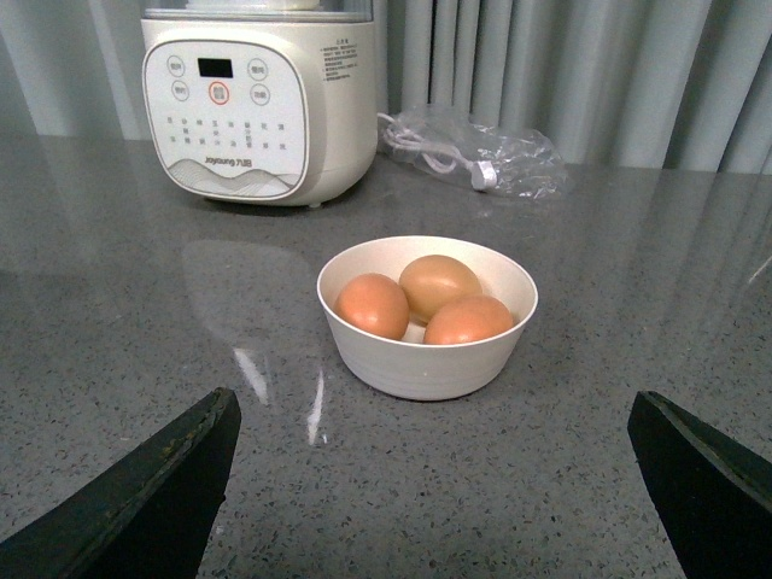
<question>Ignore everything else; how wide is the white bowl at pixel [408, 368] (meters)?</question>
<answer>0.10</answer>
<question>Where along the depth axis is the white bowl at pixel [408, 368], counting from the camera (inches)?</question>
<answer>9</answer>
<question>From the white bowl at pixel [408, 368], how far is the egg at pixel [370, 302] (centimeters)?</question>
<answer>5</answer>
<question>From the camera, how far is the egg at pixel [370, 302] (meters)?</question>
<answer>0.26</answer>
